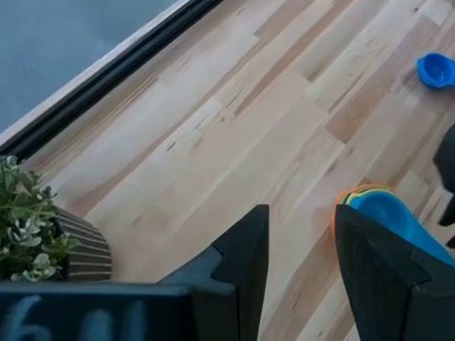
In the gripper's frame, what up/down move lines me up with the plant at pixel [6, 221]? Down: 3.8 cm
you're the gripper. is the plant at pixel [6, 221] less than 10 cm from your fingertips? No
